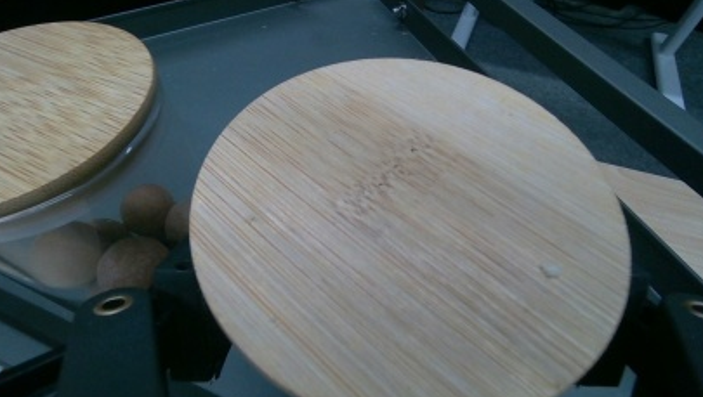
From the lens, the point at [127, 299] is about 2.8 in away.
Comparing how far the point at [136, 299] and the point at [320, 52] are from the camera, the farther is the point at [320, 52].
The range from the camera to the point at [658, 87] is 51.4 in.
